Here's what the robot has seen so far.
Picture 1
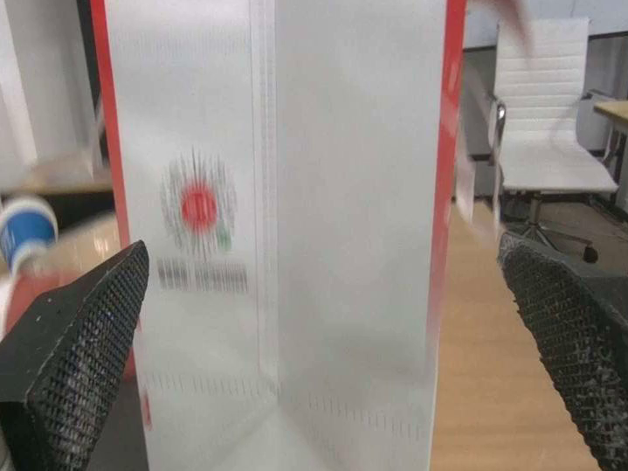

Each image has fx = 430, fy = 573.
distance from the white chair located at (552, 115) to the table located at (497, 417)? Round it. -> 2.4 meters.
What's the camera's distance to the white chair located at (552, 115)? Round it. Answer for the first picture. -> 2.4 meters.
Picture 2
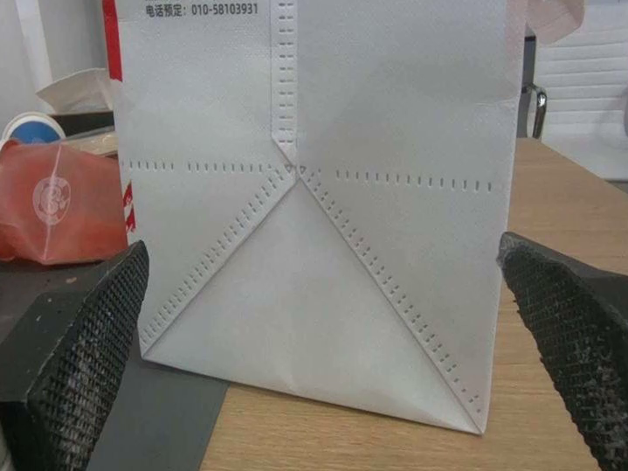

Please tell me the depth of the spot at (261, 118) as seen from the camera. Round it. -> 0.2 meters.
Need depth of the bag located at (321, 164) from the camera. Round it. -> 0.2 meters.
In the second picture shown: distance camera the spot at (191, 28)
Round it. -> 0.2 meters.
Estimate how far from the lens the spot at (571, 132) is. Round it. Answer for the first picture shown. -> 2.4 meters.
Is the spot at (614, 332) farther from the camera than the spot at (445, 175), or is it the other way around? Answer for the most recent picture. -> The spot at (445, 175).
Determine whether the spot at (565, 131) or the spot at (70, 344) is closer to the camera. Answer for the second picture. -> The spot at (70, 344).
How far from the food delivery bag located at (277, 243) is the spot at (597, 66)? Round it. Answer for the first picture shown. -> 2.9 meters.
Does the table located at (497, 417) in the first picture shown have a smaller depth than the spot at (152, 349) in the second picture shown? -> No.
